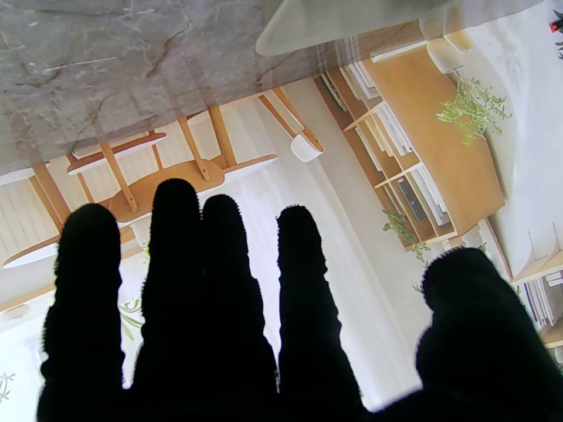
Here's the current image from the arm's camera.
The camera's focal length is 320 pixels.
Comparing how far point (x=545, y=125) and point (x=256, y=25) are from the camera, the nearer is point (x=256, y=25).
Comparing how far point (x=138, y=258) and point (x=369, y=192) are from the camera, the nearer is point (x=138, y=258).
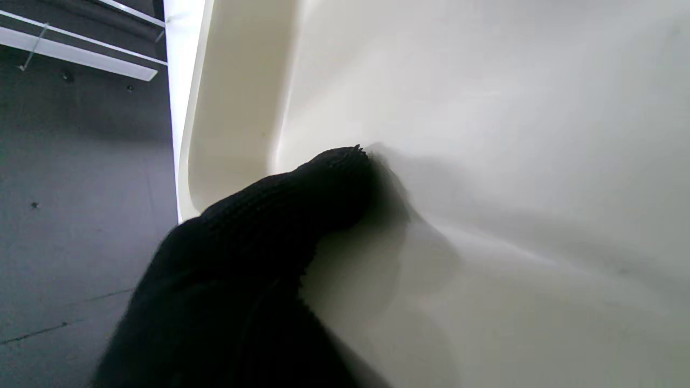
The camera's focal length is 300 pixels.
Comparing how far point (x=173, y=48) and point (x=108, y=41) are from the camera, the nearer is point (x=173, y=48).
Comparing how far point (x=79, y=318) and point (x=96, y=56) are from the camera, the nearer is point (x=79, y=318).
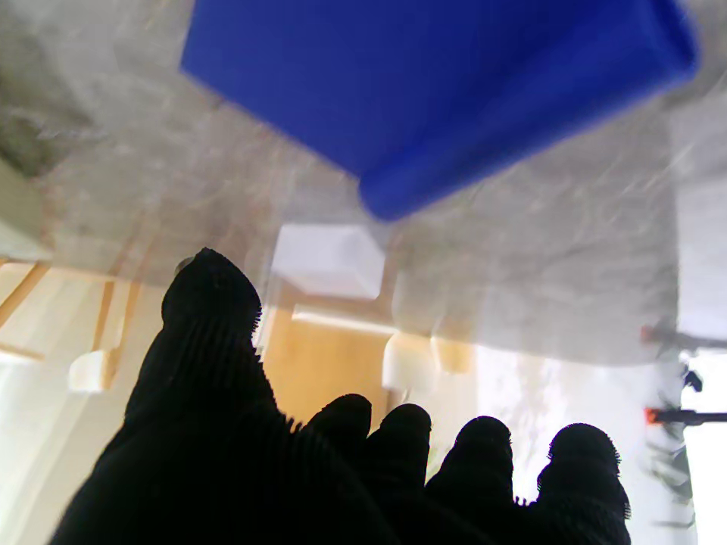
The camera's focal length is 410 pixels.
Comparing how far point (x=137, y=226) and point (x=482, y=219) are from the camera, the nearer is point (x=482, y=219).
Comparing how far point (x=291, y=141) and point (x=53, y=507) are from the camera, the nearer is point (x=291, y=141).
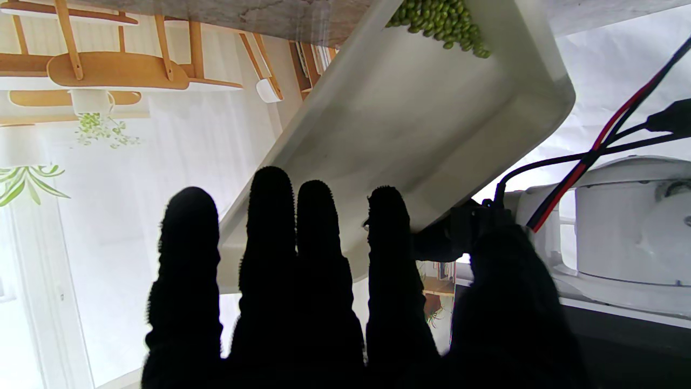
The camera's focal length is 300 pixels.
Comparing how far point (x=223, y=149) and point (x=132, y=246) are from the camera, the nearer is point (x=132, y=246).
Comparing how far point (x=72, y=253) and point (x=609, y=110) are from the camera, the nearer is point (x=72, y=253).
